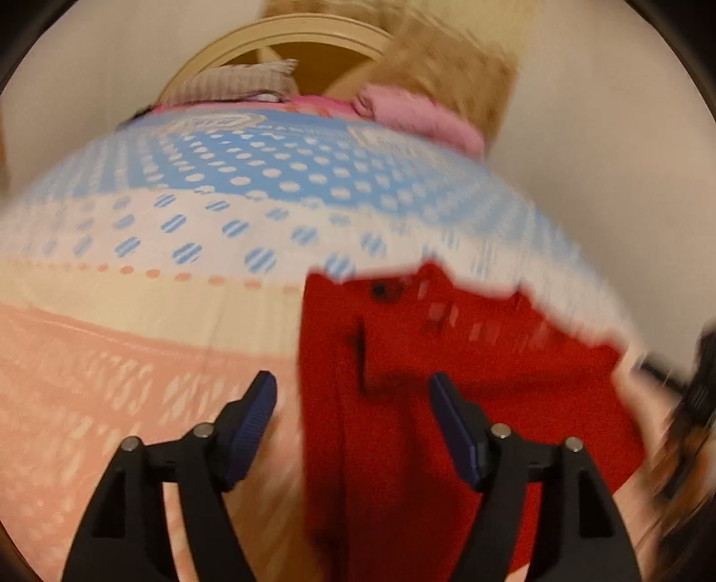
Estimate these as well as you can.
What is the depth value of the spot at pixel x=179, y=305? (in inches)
7.2

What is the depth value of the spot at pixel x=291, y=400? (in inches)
6.3

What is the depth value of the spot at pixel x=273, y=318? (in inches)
7.8

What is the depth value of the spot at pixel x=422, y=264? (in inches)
10.5

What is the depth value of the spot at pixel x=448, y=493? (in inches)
4.7

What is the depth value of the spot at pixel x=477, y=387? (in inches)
7.0

